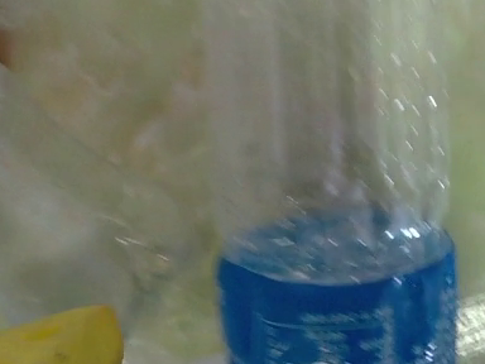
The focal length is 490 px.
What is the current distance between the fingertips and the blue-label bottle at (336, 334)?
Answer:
0.020 m.
